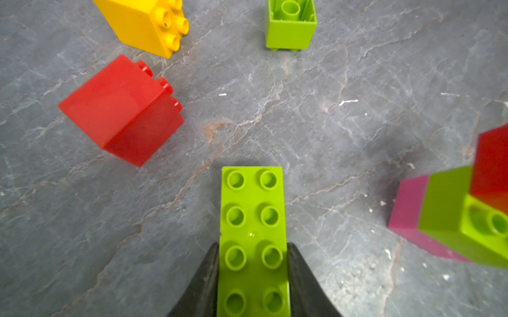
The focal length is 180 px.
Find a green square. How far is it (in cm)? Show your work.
Location: (253, 292)
Opposite edges: (219, 241), (286, 241)
Apparent size = 286 - 219 = 67 px
Real size ≈ 3.1 cm
Distance from the camera = focal length × real size / apparent size = 180 × 3.1 / 67 = 8.3 cm
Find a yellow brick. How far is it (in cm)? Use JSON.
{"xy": [149, 24], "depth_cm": 10.8}
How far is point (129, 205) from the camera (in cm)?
10.2
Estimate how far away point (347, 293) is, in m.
0.097
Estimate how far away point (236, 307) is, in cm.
7.5
